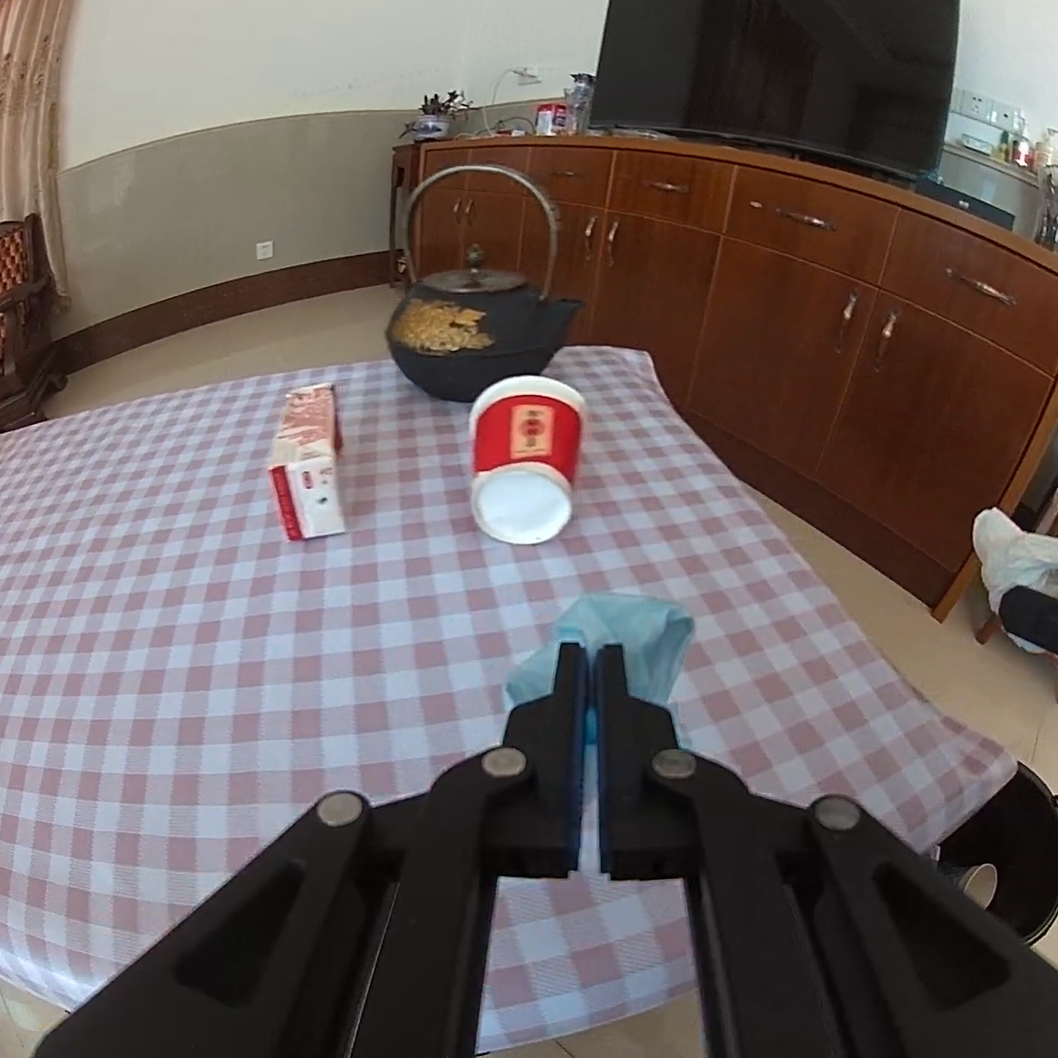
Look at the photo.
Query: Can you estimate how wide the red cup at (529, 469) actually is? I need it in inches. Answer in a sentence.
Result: The width across the red cup at (529, 469) works out to 2.2 inches.
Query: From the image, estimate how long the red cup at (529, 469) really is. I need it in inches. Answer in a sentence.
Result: The true length of the red cup at (529, 469), not its pixel size, is 3.9 inches.
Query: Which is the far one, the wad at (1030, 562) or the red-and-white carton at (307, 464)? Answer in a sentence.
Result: When the wad at (1030, 562) and the red-and-white carton at (307, 464) are compared by camera distance, the farther is the red-and-white carton.
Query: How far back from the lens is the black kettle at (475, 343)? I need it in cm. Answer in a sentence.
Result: Relative to the camera, the black kettle at (475, 343) sits at a depth of 36.2 centimetres.
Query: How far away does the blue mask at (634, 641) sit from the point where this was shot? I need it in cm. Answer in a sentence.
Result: The estimated depth of the blue mask at (634, 641) from the camera is 12.8 centimetres.
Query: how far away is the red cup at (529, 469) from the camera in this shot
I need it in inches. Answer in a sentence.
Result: The range from the camera to the red cup at (529, 469) is 10.1 inches.
